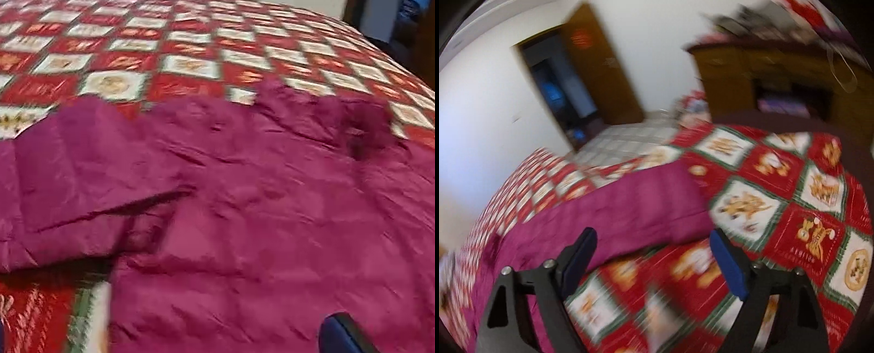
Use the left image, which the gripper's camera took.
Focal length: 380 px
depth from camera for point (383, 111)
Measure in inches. approximately 16.4 in
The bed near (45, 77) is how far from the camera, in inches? approximately 18.9 in
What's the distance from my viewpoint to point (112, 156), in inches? approximately 10.4 in
